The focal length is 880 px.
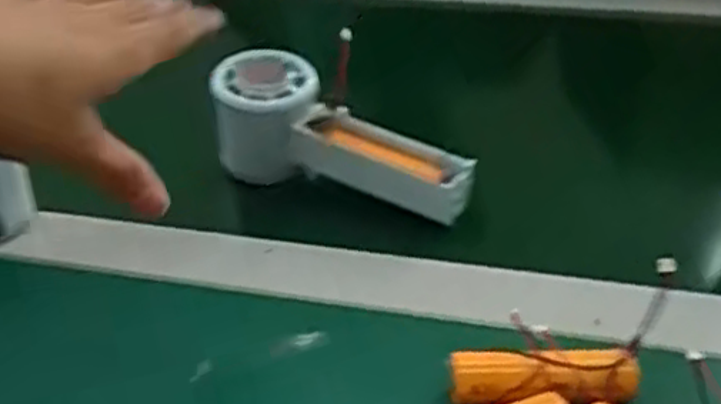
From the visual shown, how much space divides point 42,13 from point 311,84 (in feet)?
0.699

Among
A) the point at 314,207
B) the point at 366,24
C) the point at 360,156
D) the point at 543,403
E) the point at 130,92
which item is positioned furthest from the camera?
the point at 366,24

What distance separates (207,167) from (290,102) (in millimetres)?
60

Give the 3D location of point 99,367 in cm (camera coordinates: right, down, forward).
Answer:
(-12.1, 7.7, 39.6)

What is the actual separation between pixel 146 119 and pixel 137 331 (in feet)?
0.364

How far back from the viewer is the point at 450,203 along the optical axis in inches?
18.56

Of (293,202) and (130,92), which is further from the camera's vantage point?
(293,202)

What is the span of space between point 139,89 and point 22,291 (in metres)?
0.160

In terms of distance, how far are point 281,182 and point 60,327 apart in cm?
16.6

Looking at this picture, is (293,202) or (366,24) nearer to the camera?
(293,202)

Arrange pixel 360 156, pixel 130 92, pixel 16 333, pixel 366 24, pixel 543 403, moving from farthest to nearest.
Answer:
pixel 366 24 → pixel 360 156 → pixel 16 333 → pixel 543 403 → pixel 130 92

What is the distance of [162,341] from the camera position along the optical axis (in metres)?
0.402

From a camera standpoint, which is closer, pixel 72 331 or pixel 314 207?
pixel 72 331

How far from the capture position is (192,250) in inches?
17.80

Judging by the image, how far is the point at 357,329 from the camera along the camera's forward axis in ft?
1.352

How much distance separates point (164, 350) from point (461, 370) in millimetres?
136

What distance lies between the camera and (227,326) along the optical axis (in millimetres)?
409

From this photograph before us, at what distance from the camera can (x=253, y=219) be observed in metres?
0.529

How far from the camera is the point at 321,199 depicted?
20.35 inches

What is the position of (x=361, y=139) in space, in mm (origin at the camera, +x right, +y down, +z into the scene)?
(0, -33, 465)

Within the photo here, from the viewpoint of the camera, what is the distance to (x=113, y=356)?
399 millimetres

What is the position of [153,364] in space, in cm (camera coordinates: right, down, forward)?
(-9.5, 7.5, 39.8)

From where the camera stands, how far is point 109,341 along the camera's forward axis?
1.318 feet
